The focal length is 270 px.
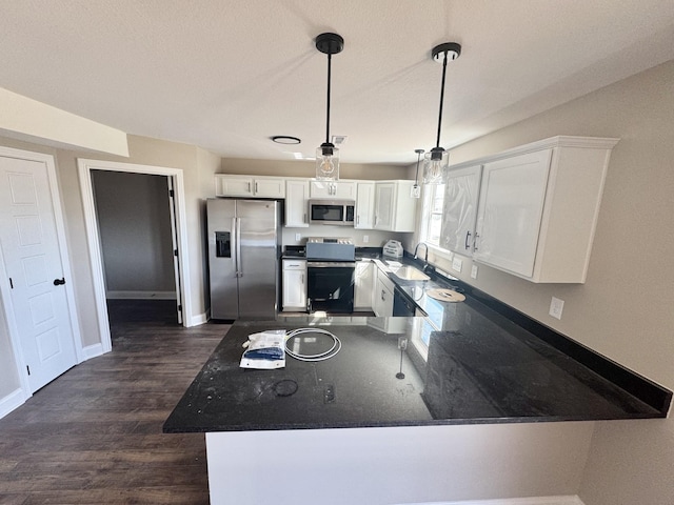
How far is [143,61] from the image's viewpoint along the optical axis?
4.34ft

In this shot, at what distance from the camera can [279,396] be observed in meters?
1.14

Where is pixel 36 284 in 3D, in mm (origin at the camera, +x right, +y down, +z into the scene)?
(-2636, 282, 2389)

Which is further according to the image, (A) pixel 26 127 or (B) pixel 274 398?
(A) pixel 26 127

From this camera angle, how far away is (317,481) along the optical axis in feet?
4.35

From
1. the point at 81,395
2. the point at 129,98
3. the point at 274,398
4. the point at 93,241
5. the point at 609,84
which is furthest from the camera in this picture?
the point at 93,241

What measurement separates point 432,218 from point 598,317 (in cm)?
226

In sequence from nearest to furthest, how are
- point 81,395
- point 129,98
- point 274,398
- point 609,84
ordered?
point 274,398, point 609,84, point 129,98, point 81,395

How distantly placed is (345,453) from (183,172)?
3.37 metres

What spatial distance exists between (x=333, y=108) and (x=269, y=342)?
62.2 inches

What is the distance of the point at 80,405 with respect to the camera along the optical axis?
2217 millimetres

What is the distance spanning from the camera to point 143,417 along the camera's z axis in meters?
2.11

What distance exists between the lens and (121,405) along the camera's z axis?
7.27 feet

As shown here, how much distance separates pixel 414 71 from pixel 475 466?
2.04m

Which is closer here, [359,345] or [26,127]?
[359,345]

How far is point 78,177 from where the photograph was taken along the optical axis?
2.68 meters

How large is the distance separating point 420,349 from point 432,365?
6.0 inches

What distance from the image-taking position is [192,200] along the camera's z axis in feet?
11.2

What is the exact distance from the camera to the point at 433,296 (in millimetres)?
2500

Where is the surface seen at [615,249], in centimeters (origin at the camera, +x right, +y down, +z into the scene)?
(135, -1, 132)

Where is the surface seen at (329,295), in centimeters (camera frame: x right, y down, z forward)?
(-12, 63, 405)

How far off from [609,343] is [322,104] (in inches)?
82.5
